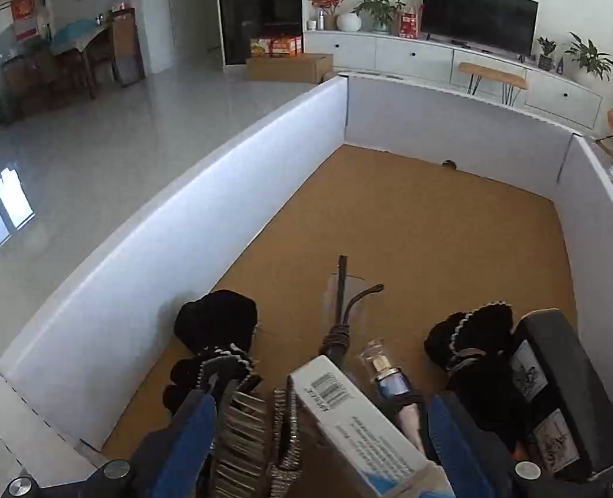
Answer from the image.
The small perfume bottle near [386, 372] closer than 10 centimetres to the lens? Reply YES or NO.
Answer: NO
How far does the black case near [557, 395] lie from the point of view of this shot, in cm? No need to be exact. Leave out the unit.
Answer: 14
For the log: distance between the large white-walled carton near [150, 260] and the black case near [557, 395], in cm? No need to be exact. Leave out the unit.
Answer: 24
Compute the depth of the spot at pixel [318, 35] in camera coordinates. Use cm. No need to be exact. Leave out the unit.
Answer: 259
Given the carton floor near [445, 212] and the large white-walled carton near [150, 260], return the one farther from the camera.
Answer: carton floor
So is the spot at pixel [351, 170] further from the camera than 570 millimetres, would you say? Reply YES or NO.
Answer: NO
